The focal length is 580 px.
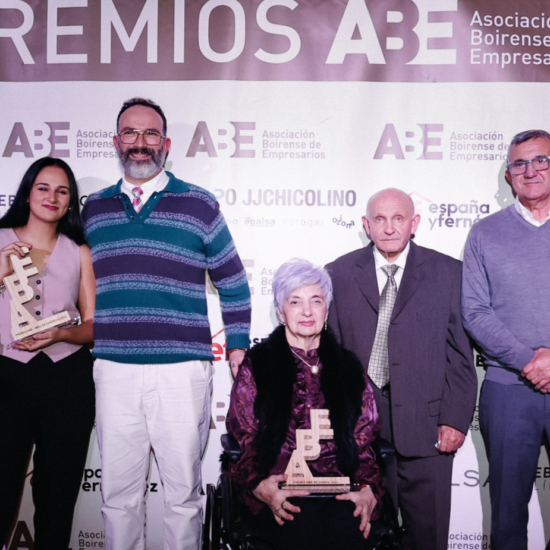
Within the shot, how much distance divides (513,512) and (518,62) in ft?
7.62

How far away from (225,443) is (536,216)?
1838mm

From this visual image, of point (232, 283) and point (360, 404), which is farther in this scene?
point (232, 283)

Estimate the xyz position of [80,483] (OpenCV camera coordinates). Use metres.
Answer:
(-1.00, 1.07, 2.97)

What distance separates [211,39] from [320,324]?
5.74 ft

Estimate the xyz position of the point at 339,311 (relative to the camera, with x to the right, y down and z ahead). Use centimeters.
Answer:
(32, 18, 288)

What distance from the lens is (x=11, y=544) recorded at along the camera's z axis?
3247mm

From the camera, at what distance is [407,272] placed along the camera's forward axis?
283 centimetres

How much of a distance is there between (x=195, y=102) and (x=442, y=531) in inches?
101

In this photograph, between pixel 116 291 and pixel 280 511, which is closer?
pixel 280 511

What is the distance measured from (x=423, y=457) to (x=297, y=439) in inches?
32.7

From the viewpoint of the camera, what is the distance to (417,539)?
9.21 feet

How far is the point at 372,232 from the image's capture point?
2.87m

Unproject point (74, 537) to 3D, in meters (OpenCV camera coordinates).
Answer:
(-1.13, 1.48, 3.24)

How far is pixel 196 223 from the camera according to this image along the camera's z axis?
2.85 meters

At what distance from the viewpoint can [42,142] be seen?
3.27m

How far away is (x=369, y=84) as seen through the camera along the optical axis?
10.5 feet

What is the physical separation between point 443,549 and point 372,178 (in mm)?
1929

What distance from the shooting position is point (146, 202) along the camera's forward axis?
112 inches

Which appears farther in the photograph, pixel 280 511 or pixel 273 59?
pixel 273 59

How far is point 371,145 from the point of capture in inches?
126
